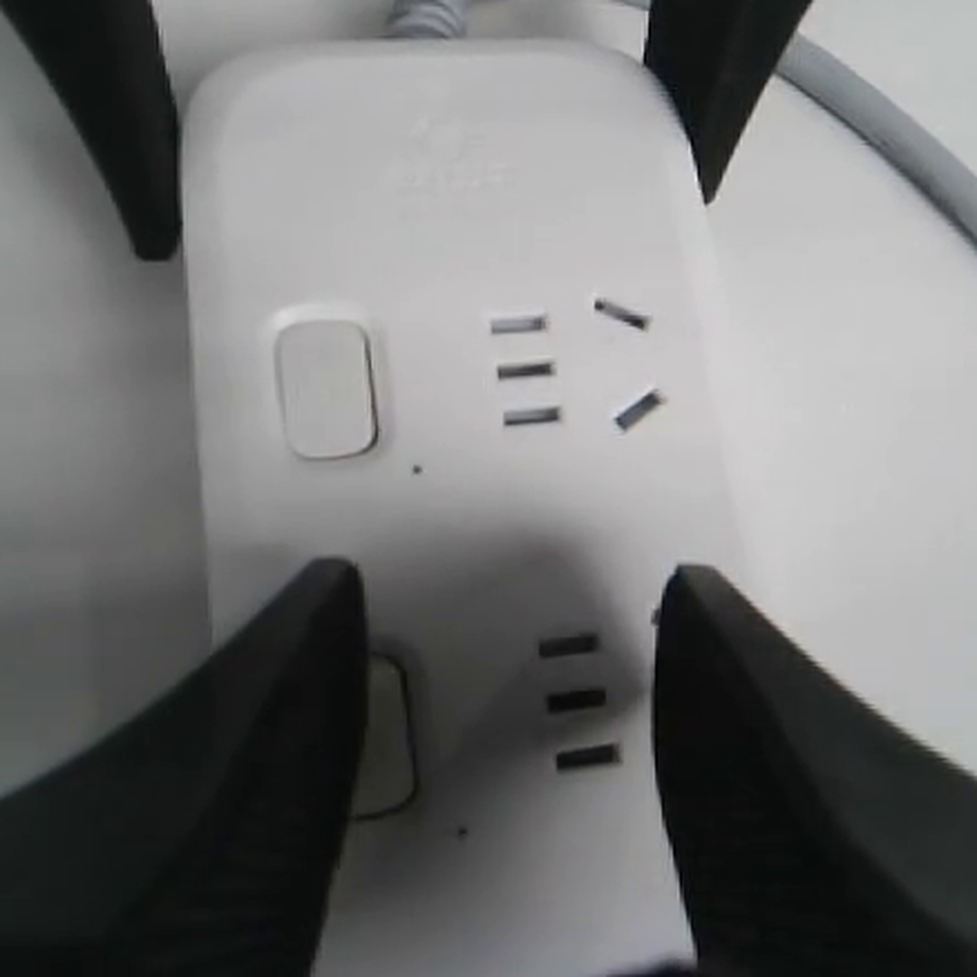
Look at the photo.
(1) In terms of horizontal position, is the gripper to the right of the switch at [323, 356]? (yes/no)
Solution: Yes
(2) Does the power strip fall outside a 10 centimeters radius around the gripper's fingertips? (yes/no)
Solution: No
